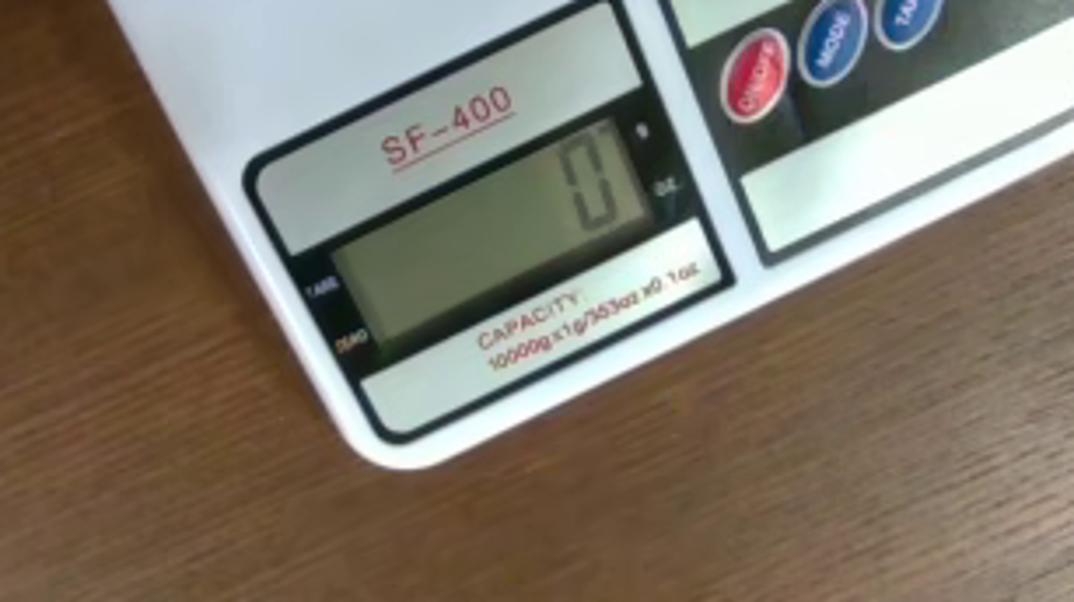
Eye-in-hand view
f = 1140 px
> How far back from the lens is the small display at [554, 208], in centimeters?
19.1 centimeters
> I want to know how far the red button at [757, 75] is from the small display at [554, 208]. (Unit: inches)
1.6 inches
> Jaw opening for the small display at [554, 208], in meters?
0.018 meters
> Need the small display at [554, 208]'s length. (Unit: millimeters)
52 millimeters
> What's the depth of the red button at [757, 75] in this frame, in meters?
0.189 meters
